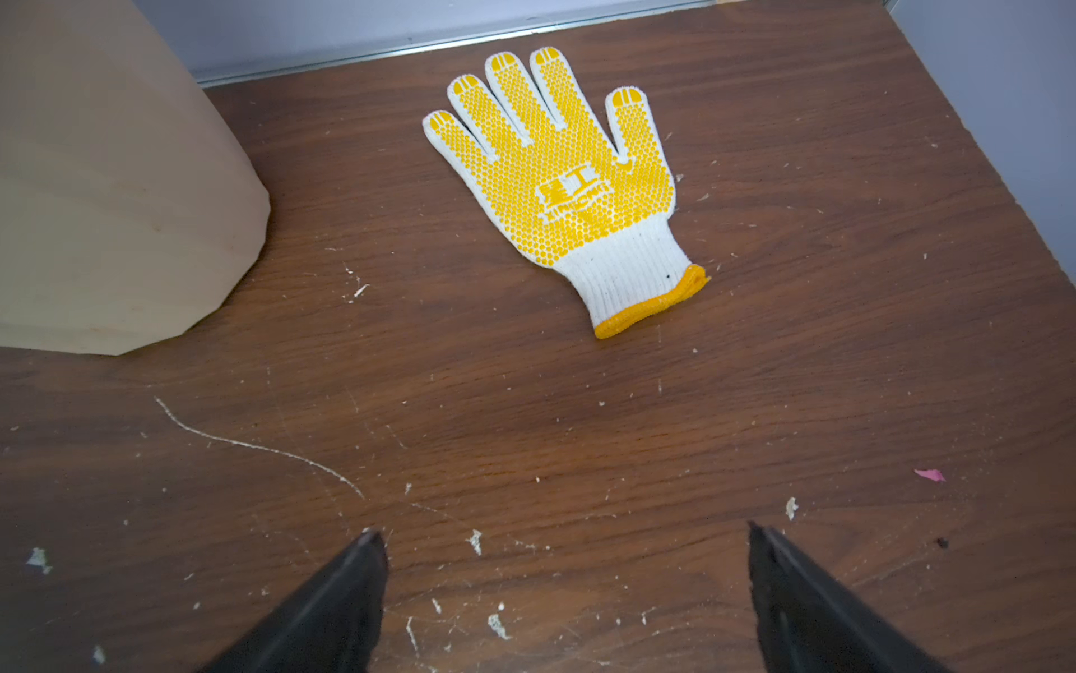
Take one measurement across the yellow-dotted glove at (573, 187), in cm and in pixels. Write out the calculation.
Actual span ≈ 13.3 cm
Opposite edges: (508, 238), (654, 124)
Apparent span = sqrt((654 - 508)^2 + (238 - 124)^2) = 185 px
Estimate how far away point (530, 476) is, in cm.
20.2
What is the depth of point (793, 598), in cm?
7.3
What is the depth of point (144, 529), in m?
0.195
